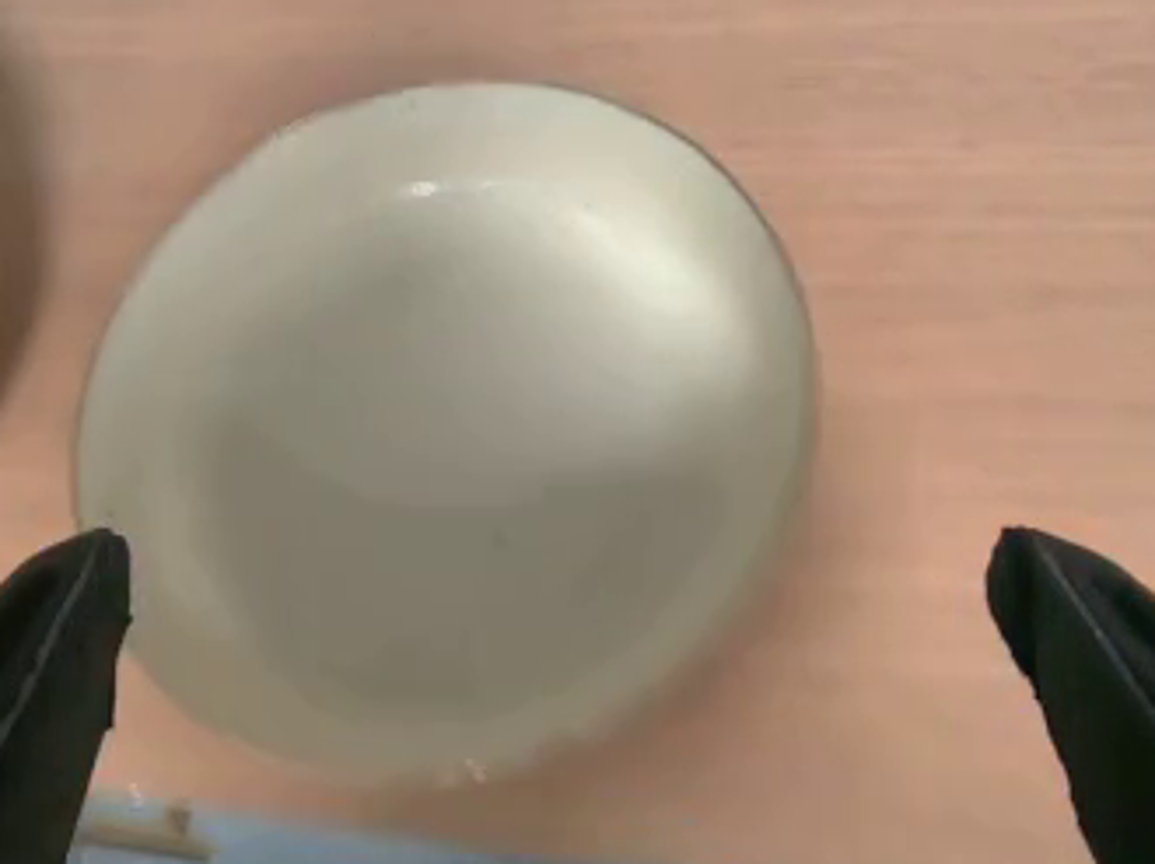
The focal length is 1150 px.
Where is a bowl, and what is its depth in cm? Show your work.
Location: (442, 452)
Edge pixels: (82, 433), (810, 433)
Size in pixels = 810 - 82 = 728 px
Real size ≈ 15.8 cm
Depth = focal length · real size / size in pixels = 1150 · 15.8 / 728 = 25.0 cm
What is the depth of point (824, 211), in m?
0.27
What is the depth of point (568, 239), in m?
0.27
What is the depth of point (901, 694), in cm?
22.4
